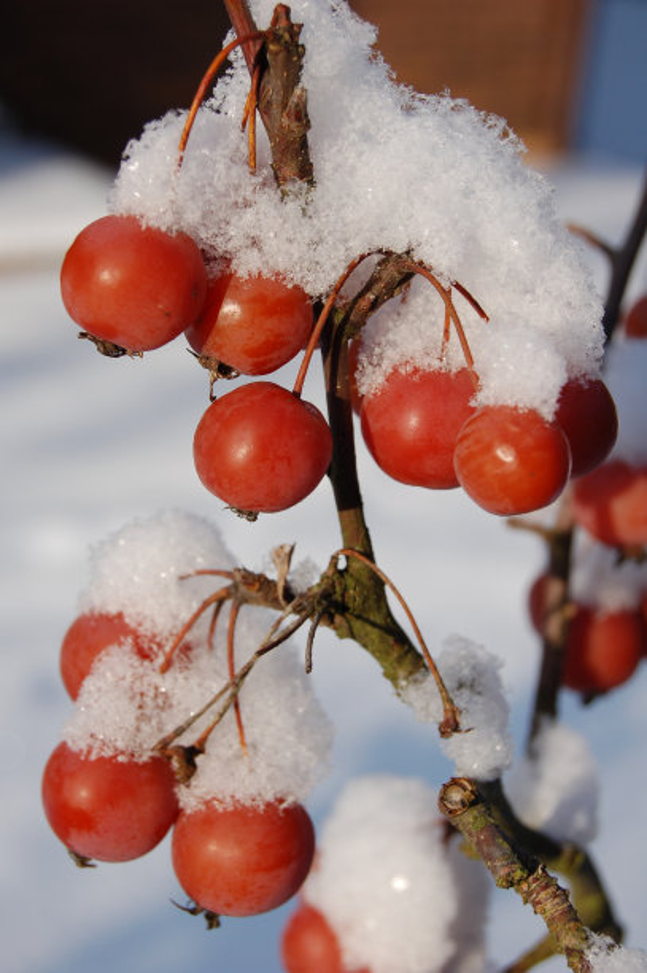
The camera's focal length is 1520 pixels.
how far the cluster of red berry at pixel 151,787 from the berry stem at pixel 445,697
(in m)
0.047m.

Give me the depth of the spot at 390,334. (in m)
0.218m.

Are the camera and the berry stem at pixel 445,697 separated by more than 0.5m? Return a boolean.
False

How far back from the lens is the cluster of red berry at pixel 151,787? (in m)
0.225m.

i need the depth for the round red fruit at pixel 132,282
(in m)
0.199m.

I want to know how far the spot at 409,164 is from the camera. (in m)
0.214m.

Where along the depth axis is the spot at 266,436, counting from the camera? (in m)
0.202m.

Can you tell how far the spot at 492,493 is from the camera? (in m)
0.198m.

